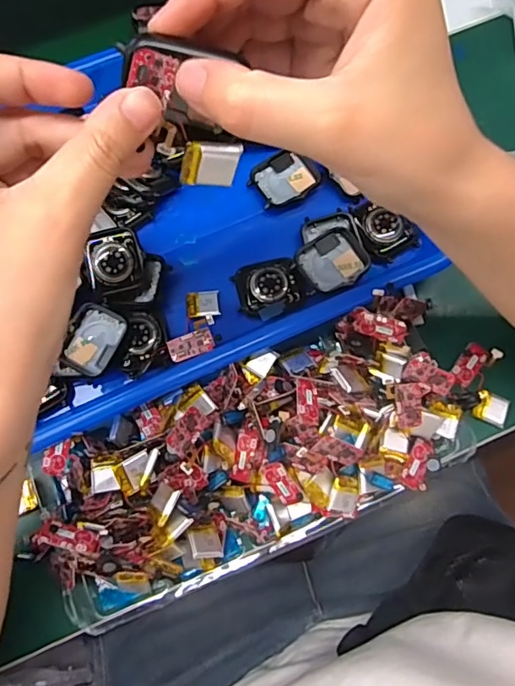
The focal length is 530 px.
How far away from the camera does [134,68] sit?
165 millimetres

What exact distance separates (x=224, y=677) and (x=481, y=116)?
518 millimetres

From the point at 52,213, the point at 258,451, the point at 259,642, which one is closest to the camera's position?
the point at 52,213

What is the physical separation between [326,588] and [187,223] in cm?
35.6

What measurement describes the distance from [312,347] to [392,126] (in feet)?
0.640

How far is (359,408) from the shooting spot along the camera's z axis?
297 mm

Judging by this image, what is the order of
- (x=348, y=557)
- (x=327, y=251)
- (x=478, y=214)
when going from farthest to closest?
(x=348, y=557), (x=327, y=251), (x=478, y=214)

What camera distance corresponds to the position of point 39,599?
0.312m

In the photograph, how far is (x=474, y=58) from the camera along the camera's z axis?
0.415 metres

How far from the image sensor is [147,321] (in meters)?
0.330

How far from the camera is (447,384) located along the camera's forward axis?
31.7cm

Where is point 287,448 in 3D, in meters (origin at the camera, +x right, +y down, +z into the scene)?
(0.016, 0.059, 0.298)

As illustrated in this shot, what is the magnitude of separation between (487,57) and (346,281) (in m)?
0.236

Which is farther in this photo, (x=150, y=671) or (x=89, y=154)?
(x=150, y=671)

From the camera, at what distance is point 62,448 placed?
0.309m

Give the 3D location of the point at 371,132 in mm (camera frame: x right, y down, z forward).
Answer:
(35, -66, 164)

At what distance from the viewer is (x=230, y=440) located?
1.047ft

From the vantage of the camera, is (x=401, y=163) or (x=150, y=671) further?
(x=150, y=671)

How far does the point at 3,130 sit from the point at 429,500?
19.28 inches

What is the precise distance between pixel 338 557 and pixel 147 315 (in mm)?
326

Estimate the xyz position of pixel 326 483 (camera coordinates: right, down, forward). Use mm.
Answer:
(40, 82, 313)

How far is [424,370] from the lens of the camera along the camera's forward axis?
31.7 centimetres

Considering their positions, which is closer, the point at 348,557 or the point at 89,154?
the point at 89,154
